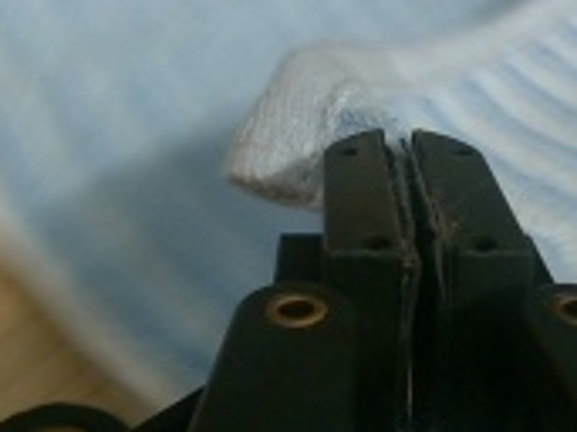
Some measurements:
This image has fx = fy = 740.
Compare the depth of the surface at 82,69 and the surface at 558,386. Which is farther?
1: the surface at 82,69
2: the surface at 558,386
=> 1
So how far is the towel @ 119,55 from the surface at 548,393?
1: 14 centimetres
2: 25 centimetres
=> 1
farther from camera: the surface at 561,386 or the towel @ 119,55?
1: the surface at 561,386
2: the towel @ 119,55
=> 2
How far does the camera sit from the surface at 160,210?
1: 5 centimetres
2: 17 centimetres
3: 9 centimetres
=> 2
depth of the surface at 555,399
1: 6 centimetres
2: 14 centimetres
3: 31 centimetres
4: 68 centimetres
=> 1
camera to the surface at 548,393 longer than camera to the surface at 528,143?
1: No
2: Yes
=> 1
